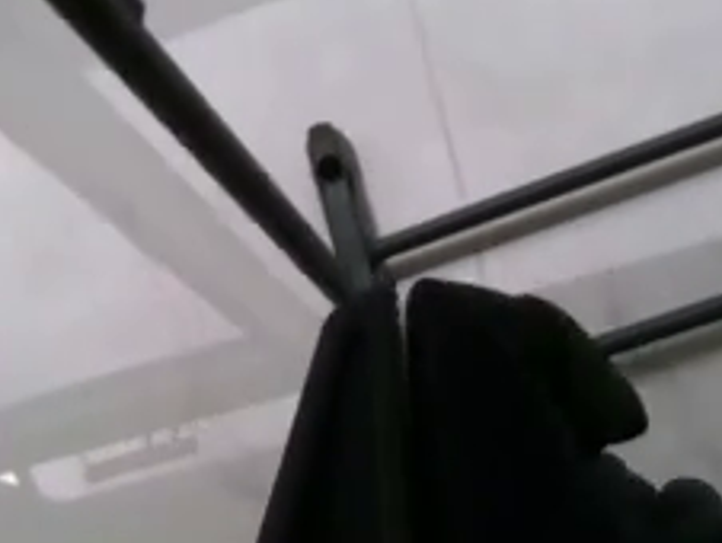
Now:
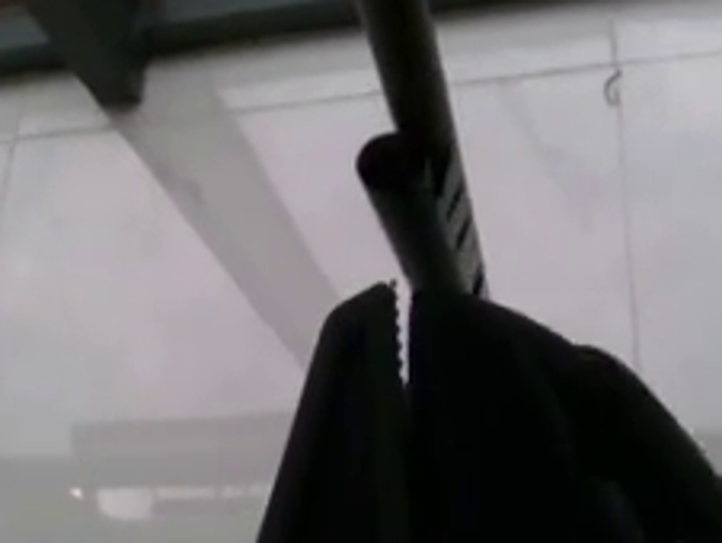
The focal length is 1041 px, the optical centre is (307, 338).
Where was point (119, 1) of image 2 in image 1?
out of view
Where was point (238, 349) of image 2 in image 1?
[6, 198]
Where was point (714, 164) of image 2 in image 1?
out of view
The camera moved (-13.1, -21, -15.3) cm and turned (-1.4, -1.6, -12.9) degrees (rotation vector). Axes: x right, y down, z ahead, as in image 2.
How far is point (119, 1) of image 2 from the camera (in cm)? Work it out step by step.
In image 1: out of view, so can't triangulate
Depth by eye ≈ 113.1 cm
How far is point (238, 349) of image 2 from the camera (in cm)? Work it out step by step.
In image 1: (6, 198)
Lens distortion: small
Corrected for the turn = (6, 198) rotated by (1.4, 1.6, 12.9) degrees = (77, 113)
Disparity in y = 113 − 349 = -236 px
Pixels from centre = 113 − 338 = -225 px
Depth = (focal length × move down − pixels from centre × move ahead) / disparity = (1041 × (-21) − (-225) × (-15.3)) / (-236) = (-21861 − 3442.5) / (-236) = -25303.5 / (-236) = 107.2 cm
